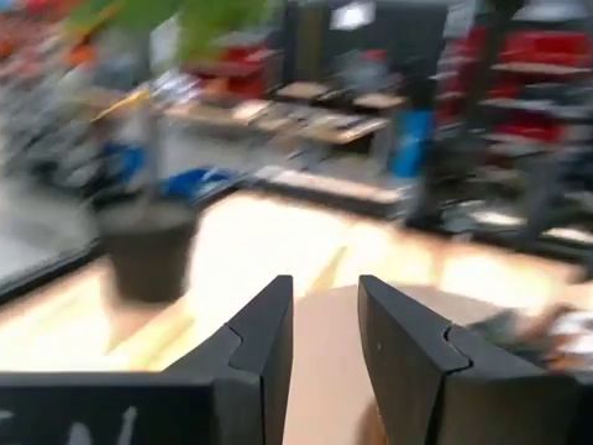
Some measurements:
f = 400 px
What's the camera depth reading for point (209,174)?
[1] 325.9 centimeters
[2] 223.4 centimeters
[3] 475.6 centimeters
1
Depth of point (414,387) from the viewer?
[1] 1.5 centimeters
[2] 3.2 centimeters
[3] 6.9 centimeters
3
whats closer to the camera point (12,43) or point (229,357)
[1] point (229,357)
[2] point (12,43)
1
